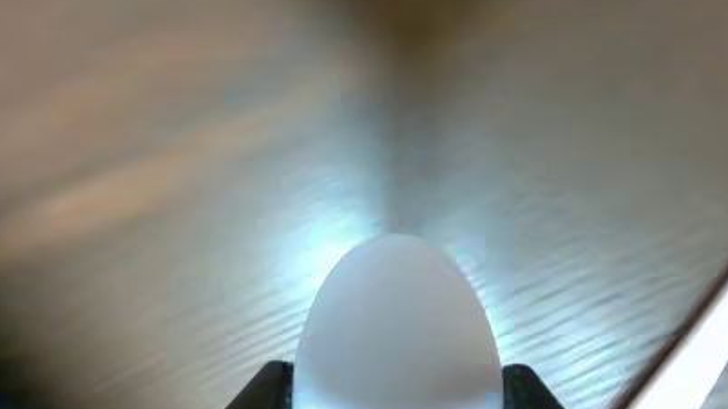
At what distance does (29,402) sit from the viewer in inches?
8.13

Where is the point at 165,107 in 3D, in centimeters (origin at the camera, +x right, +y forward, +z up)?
(-5.7, 17.3, 2.8)

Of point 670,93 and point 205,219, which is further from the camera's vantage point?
point 205,219

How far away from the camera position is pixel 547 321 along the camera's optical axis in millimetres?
190

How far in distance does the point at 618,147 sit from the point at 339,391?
0.118 meters

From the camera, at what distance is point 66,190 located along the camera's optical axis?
0.611 ft

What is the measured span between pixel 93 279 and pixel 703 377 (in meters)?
0.207

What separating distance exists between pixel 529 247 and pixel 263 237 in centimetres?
8.3

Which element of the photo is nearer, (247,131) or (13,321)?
(247,131)

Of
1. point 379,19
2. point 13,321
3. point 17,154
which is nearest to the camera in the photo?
point 379,19

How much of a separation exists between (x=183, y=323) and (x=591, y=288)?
0.135 metres

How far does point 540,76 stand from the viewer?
0.528 ft

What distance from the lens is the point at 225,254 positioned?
190 millimetres

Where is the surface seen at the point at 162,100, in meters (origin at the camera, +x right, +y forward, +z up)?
(-0.058, 0.173, 0.030)

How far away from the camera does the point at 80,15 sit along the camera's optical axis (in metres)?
0.165

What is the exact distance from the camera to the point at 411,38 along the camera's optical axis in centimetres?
16.0

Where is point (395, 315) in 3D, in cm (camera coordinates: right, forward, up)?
(0.5, 9.2, -1.7)

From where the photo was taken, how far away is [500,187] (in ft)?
0.571

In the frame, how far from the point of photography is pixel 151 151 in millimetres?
179

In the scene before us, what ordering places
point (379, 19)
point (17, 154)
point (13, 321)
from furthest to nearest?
point (13, 321) > point (17, 154) > point (379, 19)

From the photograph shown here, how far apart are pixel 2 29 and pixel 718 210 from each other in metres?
0.214

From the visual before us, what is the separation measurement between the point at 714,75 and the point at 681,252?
0.055m

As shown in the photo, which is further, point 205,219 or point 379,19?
point 205,219
